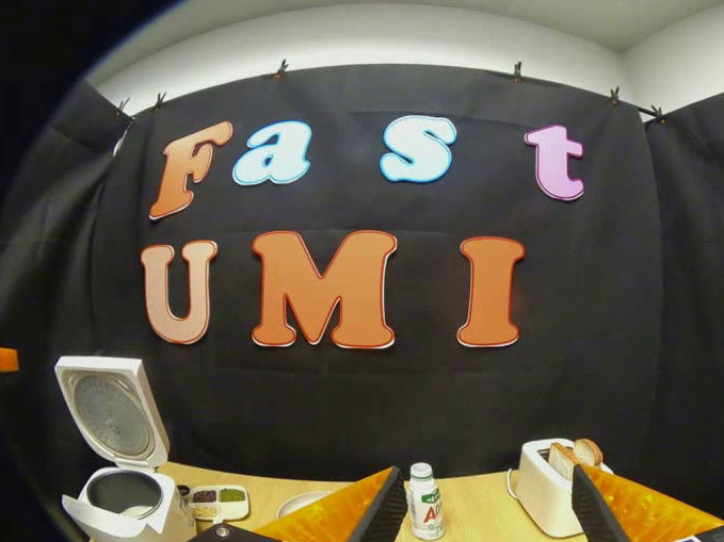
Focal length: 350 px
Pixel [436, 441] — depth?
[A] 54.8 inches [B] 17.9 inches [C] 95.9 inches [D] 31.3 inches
[D]

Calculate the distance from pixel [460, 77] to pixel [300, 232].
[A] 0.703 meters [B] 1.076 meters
[A]

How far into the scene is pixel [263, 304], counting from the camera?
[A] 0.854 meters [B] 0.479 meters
[A]

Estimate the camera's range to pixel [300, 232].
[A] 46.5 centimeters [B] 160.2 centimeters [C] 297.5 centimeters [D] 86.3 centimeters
[D]

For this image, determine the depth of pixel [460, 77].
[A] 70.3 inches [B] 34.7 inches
[B]

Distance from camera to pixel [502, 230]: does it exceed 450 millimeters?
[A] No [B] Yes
[B]

